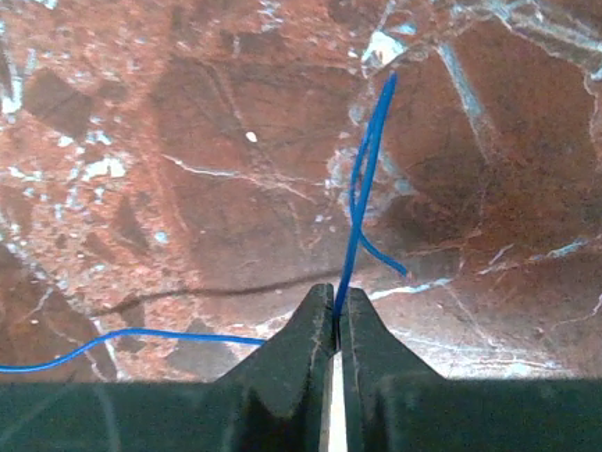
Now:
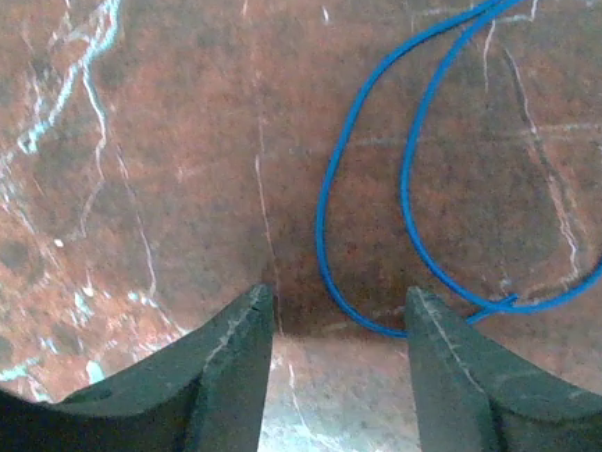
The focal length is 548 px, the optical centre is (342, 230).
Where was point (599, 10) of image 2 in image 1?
out of view
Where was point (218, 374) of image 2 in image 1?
on the gripper
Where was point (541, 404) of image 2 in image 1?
on the gripper
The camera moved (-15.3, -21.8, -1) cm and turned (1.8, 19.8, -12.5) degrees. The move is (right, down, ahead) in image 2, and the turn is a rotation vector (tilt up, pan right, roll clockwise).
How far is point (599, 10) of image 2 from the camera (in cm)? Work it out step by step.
Match in image 1: out of view, so can't triangulate
Depth by eye ≈ 14.2 cm
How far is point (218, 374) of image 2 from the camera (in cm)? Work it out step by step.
Match in image 1: it moves with the camera, so can't triangulate
Depth by eye ≈ 8.9 cm
